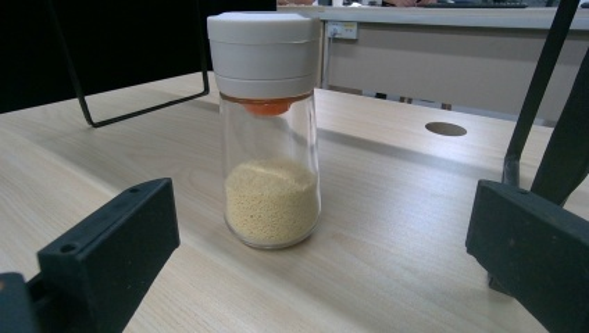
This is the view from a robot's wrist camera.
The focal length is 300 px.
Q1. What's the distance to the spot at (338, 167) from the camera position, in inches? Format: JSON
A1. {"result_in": 11.9}

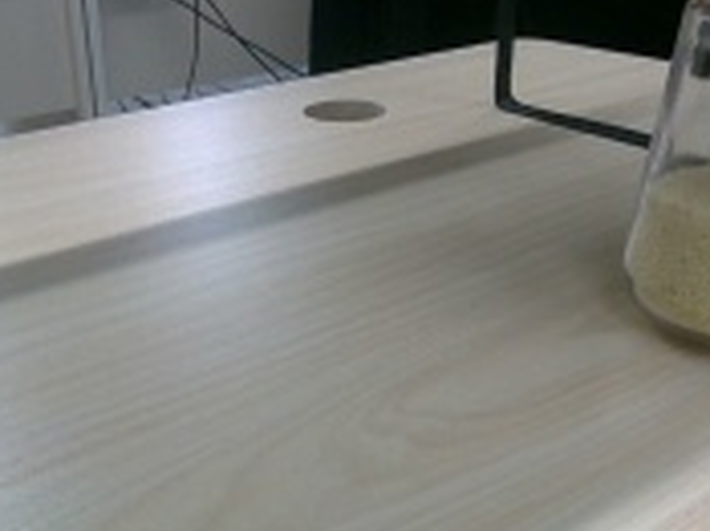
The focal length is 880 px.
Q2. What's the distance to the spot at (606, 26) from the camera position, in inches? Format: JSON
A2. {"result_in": 50.7}

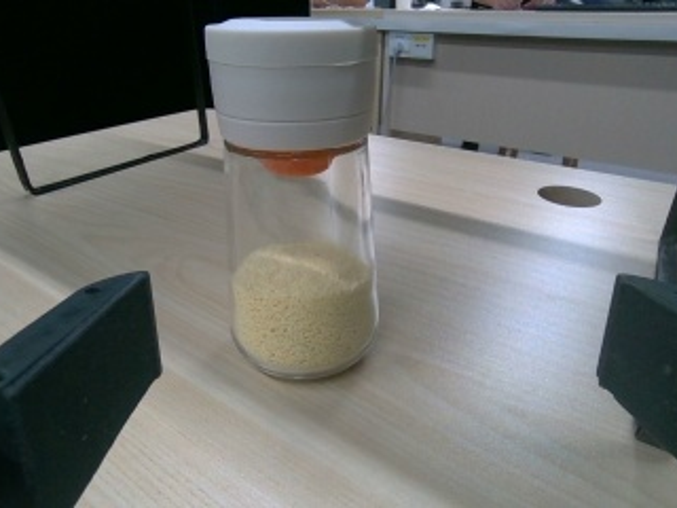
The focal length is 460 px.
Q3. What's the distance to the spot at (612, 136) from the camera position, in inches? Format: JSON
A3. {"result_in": 54.1}

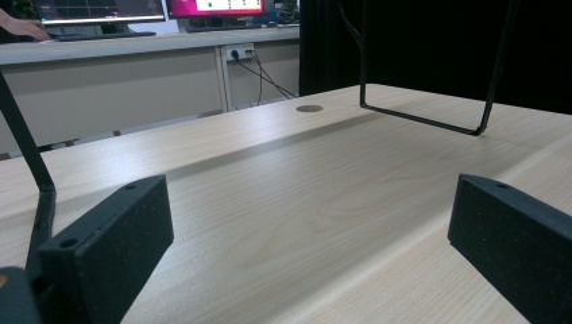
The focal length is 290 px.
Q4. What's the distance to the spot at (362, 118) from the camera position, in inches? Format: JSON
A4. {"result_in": 18.8}

